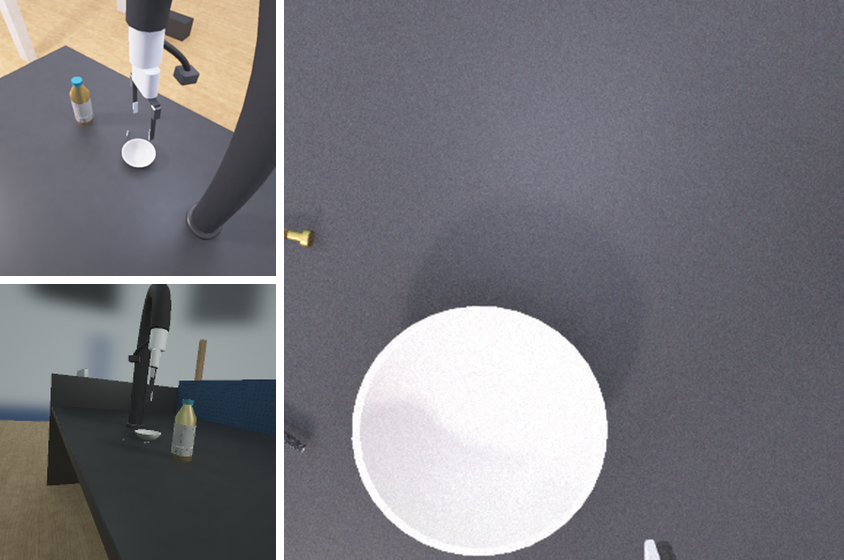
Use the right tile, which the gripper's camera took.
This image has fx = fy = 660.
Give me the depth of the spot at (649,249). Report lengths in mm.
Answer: 284 mm.
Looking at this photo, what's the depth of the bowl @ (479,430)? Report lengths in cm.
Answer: Close to 28.2 cm.
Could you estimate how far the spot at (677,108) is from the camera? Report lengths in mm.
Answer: It's 281 mm away.
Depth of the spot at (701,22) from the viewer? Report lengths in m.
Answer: Approximately 0.278 m.
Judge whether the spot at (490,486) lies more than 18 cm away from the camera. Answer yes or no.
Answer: Yes.
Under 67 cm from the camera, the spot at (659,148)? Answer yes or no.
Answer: Yes.
